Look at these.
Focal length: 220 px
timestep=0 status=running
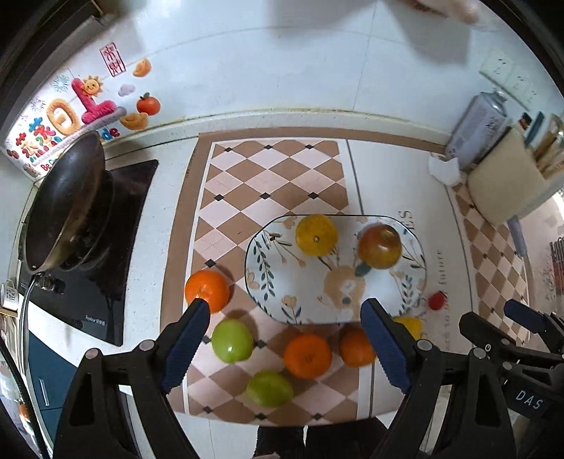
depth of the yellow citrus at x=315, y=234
approx. 0.273 m
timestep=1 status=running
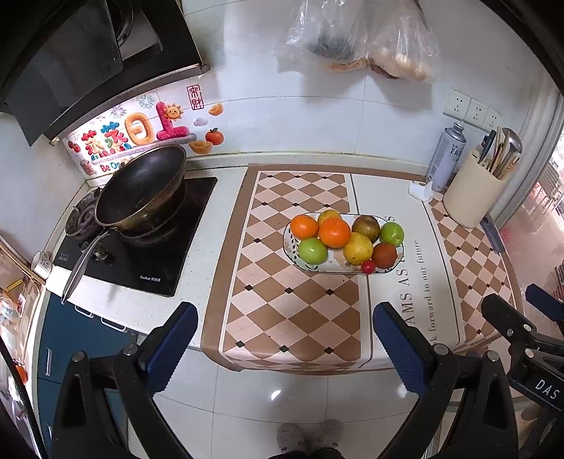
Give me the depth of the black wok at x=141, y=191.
approx. 0.550 m
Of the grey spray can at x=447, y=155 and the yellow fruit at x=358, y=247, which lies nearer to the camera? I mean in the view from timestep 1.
the yellow fruit
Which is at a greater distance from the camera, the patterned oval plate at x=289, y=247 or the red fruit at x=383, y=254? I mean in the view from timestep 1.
the patterned oval plate
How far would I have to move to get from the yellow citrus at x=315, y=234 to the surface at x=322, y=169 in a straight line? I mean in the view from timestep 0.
approx. 0.171 m
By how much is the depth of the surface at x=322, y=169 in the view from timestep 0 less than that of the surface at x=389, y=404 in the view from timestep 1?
0.425 m
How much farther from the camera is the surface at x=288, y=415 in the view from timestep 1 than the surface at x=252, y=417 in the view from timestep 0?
0.599 m
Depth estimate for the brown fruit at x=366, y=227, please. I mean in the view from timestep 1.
approx. 0.439 m
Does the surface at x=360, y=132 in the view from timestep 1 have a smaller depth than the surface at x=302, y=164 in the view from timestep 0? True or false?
false
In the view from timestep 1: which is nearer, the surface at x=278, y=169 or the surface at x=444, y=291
the surface at x=444, y=291
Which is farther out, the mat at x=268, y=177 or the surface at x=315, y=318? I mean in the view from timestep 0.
the mat at x=268, y=177
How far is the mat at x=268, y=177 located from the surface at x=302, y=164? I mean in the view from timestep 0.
approx. 0.071 m
